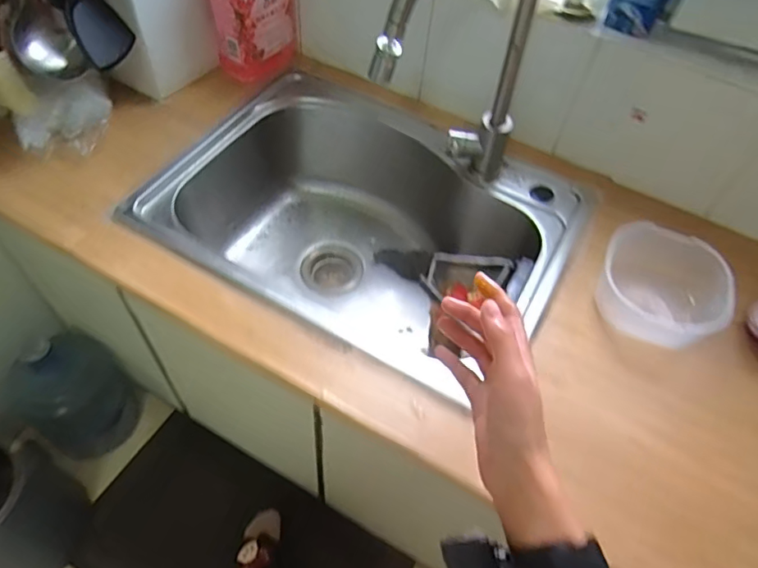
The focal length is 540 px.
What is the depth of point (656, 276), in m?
0.675
